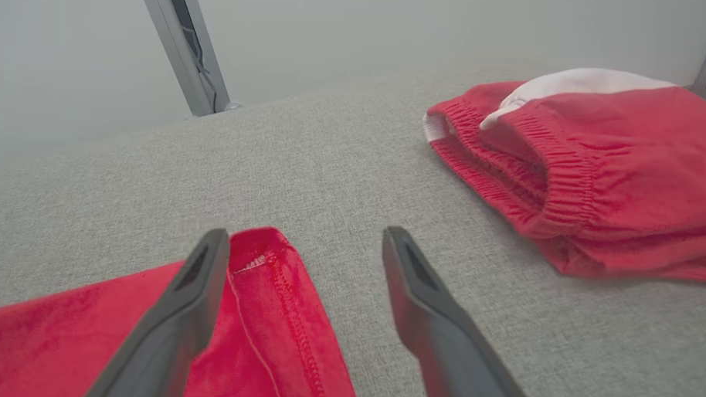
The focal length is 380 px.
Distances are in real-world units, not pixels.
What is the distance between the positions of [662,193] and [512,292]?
0.07 meters

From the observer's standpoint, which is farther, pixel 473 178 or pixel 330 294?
pixel 473 178

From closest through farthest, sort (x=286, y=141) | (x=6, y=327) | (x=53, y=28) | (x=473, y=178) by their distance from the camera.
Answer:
1. (x=6, y=327)
2. (x=473, y=178)
3. (x=286, y=141)
4. (x=53, y=28)

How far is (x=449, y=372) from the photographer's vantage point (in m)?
0.07

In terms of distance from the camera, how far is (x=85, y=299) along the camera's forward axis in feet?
0.54

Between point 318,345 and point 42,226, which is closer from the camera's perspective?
point 318,345

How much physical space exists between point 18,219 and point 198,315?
25.9cm

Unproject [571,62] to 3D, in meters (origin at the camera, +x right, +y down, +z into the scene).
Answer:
(0.372, -0.232, 0.708)

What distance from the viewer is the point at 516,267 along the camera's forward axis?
182mm

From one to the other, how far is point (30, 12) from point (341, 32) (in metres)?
0.45

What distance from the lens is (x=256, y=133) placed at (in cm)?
30.3

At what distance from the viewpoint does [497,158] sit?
0.21m

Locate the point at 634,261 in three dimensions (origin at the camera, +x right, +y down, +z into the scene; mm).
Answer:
(110, 25, 163)

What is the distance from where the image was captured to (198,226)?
213 millimetres

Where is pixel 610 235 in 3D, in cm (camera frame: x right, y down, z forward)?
(9.8, 1.4, 15.9)

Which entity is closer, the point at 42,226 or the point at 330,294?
the point at 330,294

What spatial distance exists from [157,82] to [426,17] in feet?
1.41

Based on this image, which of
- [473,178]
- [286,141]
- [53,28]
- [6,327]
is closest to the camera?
[6,327]

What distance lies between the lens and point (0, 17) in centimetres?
46.4

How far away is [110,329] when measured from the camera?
15.6 cm

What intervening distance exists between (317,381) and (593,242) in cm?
12.5

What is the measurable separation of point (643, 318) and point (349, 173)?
0.15 m

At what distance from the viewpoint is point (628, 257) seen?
0.16 metres
